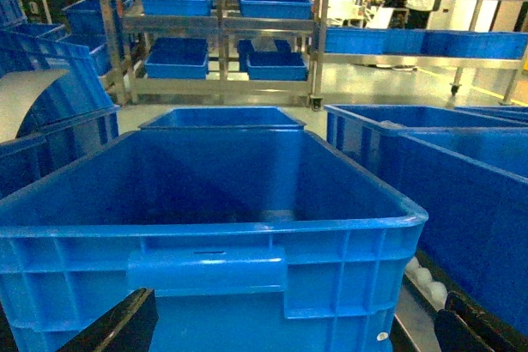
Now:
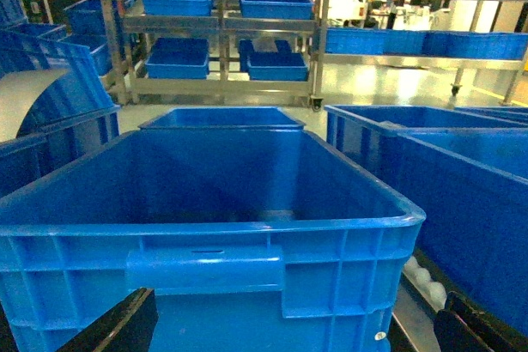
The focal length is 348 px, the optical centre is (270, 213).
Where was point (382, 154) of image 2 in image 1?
[383, 153]
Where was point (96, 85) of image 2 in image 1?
[96, 85]
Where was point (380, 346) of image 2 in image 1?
[382, 347]
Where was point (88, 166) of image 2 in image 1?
[88, 167]
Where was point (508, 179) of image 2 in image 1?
[510, 178]
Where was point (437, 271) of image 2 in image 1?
[438, 271]
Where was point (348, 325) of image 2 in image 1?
[350, 326]
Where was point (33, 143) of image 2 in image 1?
[33, 144]
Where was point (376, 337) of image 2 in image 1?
[378, 338]
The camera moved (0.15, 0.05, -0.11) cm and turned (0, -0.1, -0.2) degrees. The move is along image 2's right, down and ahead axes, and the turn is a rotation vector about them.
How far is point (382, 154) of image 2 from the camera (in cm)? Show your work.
Match in image 1: (383, 153)
Lens distortion: small
Corrected for the turn = (383, 153) rotated by (0, 0.1, 0.2) degrees = (384, 153)
Shift in x = 384 - 382 = 2 px, too small to triangulate
Depth by eye ≈ 69.2 cm
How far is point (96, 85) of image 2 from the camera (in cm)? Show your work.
Match in image 1: (96, 85)
Lens distortion: small
Corrected for the turn = (96, 85) rotated by (0, 0.1, 0.2) degrees = (97, 85)
Shift in x = 97 - 96 = 1 px, too small to triangulate
Depth by eye ≈ 91.0 cm
